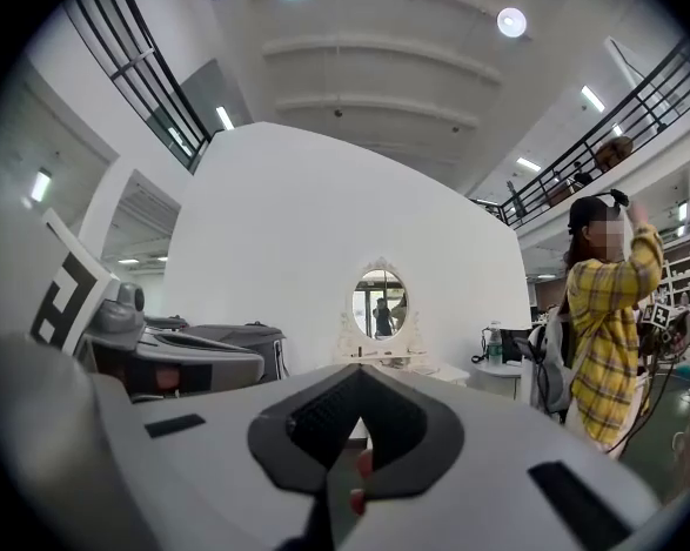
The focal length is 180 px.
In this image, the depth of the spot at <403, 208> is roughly 153.8cm.
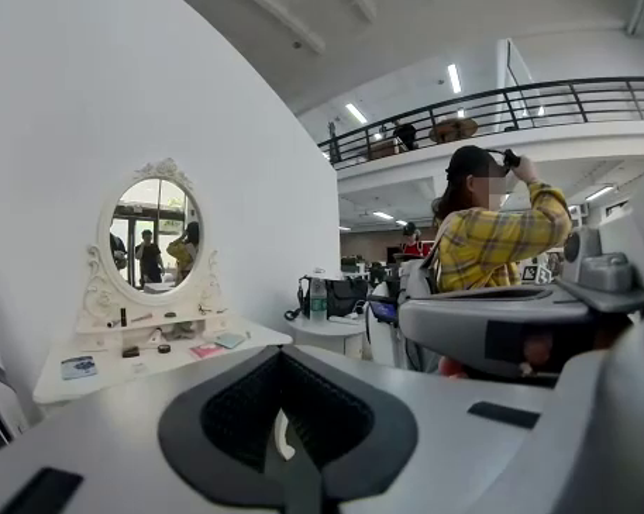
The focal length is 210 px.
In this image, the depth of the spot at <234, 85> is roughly 109.8cm.
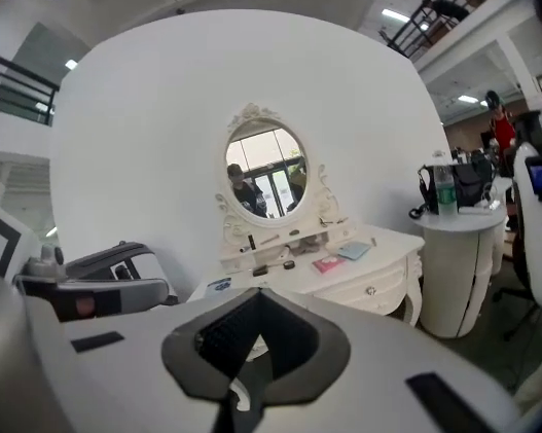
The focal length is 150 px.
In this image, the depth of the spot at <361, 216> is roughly 86.0cm.
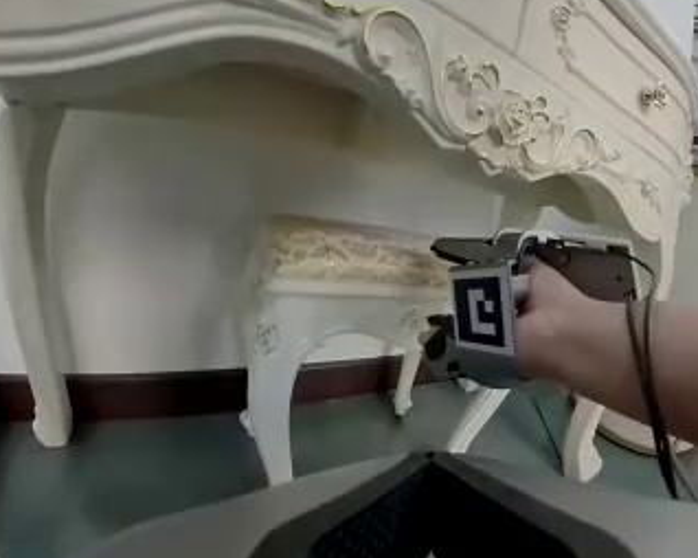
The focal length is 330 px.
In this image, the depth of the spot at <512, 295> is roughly 17.9cm.
